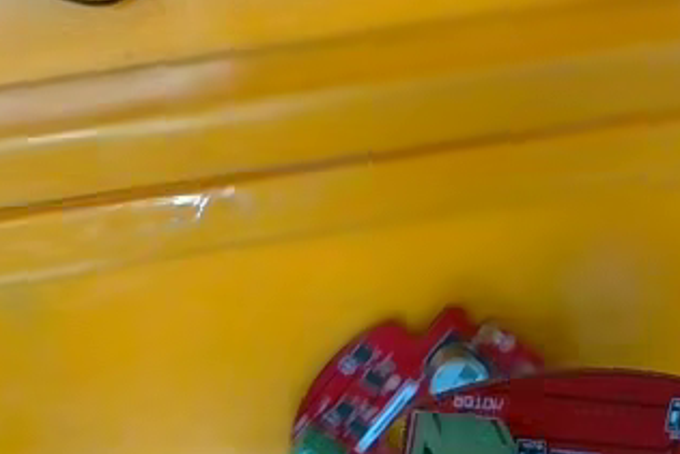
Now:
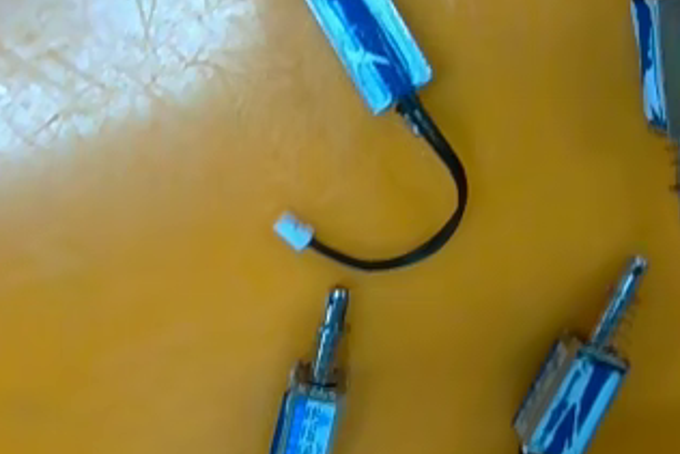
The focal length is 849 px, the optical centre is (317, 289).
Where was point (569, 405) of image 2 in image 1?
out of view
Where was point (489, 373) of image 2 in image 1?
out of view
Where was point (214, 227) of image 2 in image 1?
out of view
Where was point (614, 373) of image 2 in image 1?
out of view
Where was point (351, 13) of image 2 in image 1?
out of view
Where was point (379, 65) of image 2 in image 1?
out of view
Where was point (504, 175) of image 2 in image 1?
out of view
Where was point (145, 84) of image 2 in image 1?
out of view
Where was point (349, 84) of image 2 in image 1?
out of view
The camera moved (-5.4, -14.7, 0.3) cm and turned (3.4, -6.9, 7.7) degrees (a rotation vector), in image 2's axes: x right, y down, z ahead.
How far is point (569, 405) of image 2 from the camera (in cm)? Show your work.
In image 1: out of view, so can't triangulate
Depth by eye ≈ 20.1 cm
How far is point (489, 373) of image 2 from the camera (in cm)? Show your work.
In image 1: out of view, so can't triangulate
Depth by eye ≈ 21.2 cm
